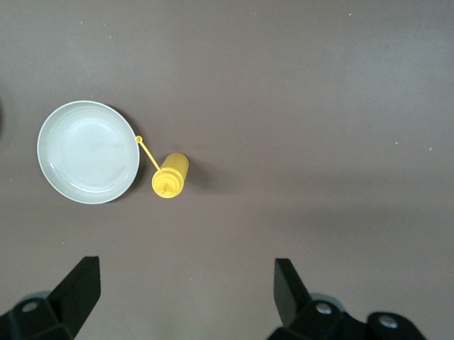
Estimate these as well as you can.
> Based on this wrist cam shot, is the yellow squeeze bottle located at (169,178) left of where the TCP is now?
yep
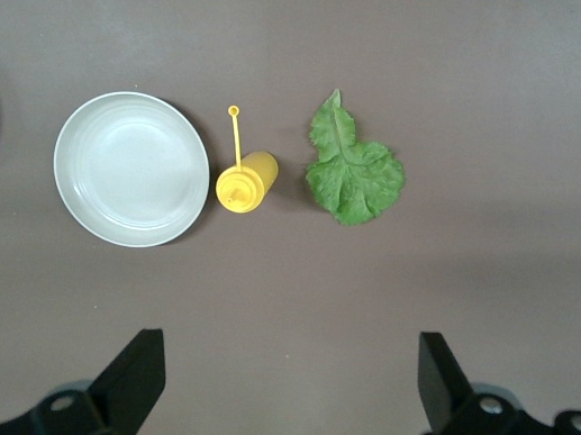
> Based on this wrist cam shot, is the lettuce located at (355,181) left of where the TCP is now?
nope
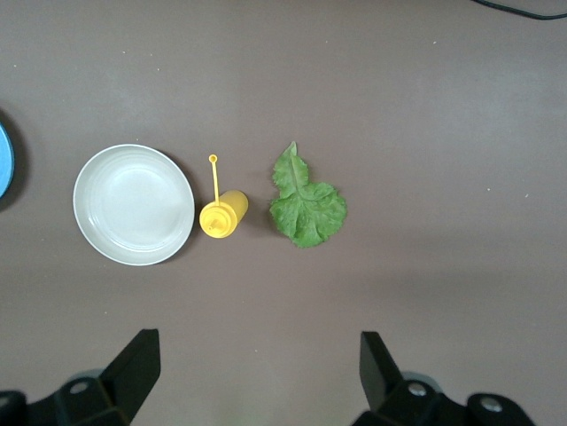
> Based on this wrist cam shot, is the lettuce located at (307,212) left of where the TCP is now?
nope
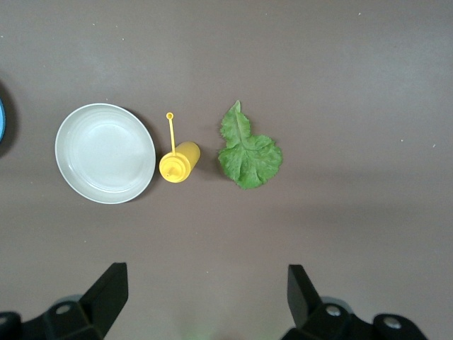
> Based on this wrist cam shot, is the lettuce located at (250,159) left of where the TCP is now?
nope
